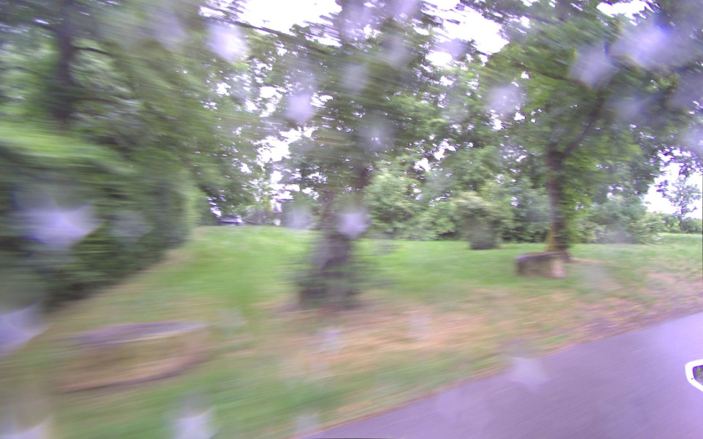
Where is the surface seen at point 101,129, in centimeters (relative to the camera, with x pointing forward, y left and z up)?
(1150, 805, 285)

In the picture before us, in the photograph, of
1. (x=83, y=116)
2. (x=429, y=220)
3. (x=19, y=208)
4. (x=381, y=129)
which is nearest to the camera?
(x=381, y=129)

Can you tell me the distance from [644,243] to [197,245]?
16363mm

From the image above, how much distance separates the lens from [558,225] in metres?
9.61

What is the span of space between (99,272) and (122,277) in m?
1.40

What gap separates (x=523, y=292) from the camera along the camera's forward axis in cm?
611

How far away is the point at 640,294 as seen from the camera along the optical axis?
6.78 meters

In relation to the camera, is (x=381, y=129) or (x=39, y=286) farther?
(x=39, y=286)

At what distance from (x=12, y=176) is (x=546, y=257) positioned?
866cm

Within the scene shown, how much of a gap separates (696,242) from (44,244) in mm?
20023

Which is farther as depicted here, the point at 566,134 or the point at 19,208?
the point at 566,134

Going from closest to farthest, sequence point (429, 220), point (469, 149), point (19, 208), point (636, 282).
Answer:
1. point (19, 208)
2. point (636, 282)
3. point (429, 220)
4. point (469, 149)

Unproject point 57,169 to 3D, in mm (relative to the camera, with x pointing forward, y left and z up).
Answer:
(5089, 4190, 714)

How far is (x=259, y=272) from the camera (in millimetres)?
7662

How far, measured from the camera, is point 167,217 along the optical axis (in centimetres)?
1076

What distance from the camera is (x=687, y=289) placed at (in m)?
7.53

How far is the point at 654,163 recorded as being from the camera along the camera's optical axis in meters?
20.1

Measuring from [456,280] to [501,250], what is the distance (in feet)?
14.4

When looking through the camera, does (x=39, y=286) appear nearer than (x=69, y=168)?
Yes

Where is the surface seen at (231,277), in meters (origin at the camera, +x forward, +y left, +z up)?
(7.33, 2.49, -1.09)

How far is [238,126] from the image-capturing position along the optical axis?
11.1 ft

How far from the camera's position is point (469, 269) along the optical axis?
26.1ft

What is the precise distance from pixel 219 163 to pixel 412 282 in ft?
83.5
